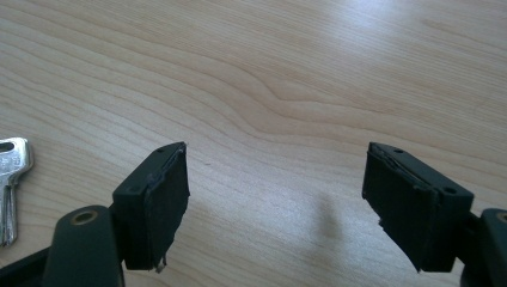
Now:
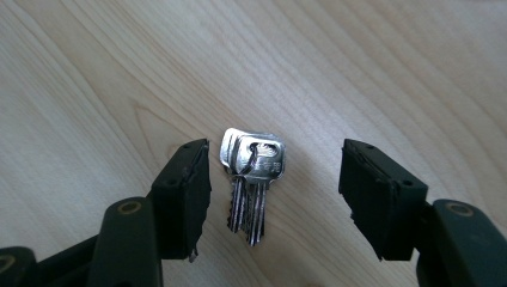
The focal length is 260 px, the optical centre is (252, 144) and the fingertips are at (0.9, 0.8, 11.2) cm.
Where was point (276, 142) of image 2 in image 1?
[15, 139]
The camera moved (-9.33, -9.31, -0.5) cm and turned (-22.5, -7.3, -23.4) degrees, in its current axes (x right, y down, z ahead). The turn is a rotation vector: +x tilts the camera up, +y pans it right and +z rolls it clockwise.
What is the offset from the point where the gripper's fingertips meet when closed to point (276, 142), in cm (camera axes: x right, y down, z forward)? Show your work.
Match in image 1: (15, 139)
Lens distortion: small
Corrected for the turn = (15, 139) rotated by (22.5, 7.3, 23.4) degrees = (81, -58)
Parallax in y = -58 − 142 = -200 px
Pixels from centre = -58 − 144 = -202 px
Depth = (focal length × move down − pixels from centre × move ahead) ÷ parallax = (260 × (-9.31) − (-202) × (-0.5)) ÷ (-200) = (-2420.6 − 101) ÷ (-200) = -2521.6 ÷ (-200) = 12.6 cm
Right of the camera = (x − centre x) × depth ÷ focal length = (276 − 252) × 12.6 ÷ 260 = 1.2 cm
Down from the camera = (y − centre y) × depth ÷ focal length = (142 − 144) × 12.6 ÷ 260 = -0.1 cm
Offset = (right, down, depth) − fingertips = (1.2, -0.1, 12.6) − (0.9, 0.8, 11.2) = (0.3, -0.9, 1.4) cm
Between the fingers? no
